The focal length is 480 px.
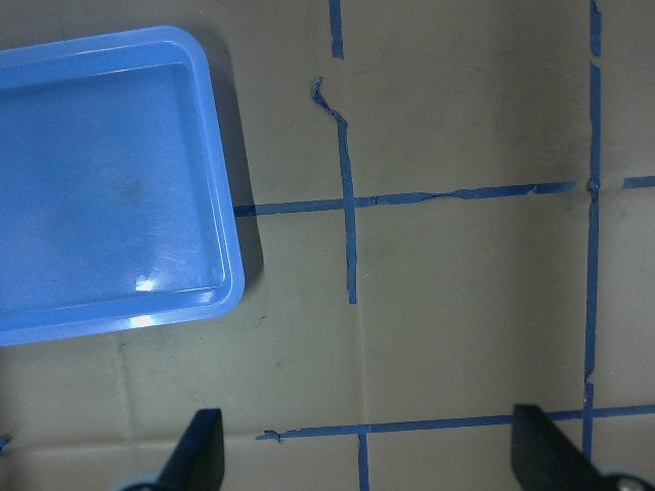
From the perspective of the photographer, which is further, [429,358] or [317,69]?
[429,358]

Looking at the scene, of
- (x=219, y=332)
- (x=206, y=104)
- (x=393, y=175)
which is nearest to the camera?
(x=206, y=104)

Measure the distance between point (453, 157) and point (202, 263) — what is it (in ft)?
0.876

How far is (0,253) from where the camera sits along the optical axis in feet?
1.558

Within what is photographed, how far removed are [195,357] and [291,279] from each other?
130 mm

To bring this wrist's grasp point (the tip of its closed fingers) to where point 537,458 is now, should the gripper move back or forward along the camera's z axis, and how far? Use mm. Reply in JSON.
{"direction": "back", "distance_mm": 33}

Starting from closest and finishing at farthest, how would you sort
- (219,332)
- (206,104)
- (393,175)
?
(206,104), (393,175), (219,332)

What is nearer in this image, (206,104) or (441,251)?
(206,104)

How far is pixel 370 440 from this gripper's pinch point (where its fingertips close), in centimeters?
37.9

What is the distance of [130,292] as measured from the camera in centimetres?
48.1

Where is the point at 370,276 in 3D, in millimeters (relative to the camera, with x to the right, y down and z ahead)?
(41, 31, 476)

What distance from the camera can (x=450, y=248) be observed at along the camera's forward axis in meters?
0.470

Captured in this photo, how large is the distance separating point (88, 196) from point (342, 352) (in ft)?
0.969

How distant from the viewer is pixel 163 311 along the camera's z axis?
0.458m

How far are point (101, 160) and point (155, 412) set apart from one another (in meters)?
0.266

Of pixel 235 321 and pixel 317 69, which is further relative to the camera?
pixel 235 321

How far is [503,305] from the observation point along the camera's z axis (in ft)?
1.575

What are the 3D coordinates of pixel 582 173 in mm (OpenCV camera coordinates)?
(243, -69, 457)

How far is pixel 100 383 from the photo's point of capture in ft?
1.637

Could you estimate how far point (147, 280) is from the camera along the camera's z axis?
1.570 ft

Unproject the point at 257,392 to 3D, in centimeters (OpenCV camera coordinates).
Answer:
(-7.6, 15.4, 49.9)

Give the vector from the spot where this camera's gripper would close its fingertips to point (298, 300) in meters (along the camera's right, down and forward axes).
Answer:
(-0.043, -0.002, 0.321)

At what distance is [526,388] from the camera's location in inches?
19.50

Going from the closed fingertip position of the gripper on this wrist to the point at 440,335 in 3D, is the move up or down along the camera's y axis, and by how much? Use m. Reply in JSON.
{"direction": "down", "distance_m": 0.034}

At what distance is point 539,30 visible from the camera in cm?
43.5

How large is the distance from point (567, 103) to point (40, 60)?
479mm

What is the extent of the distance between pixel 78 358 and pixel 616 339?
556 mm
